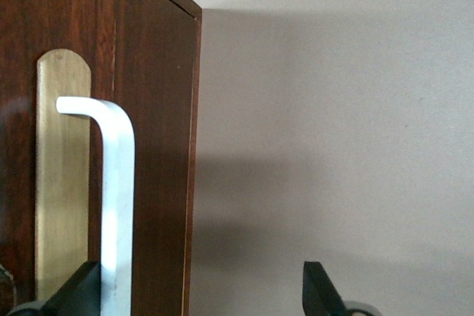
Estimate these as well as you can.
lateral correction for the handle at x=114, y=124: left
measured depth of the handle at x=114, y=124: 5.6 inches
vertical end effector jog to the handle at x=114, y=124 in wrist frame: up by 3.0 inches
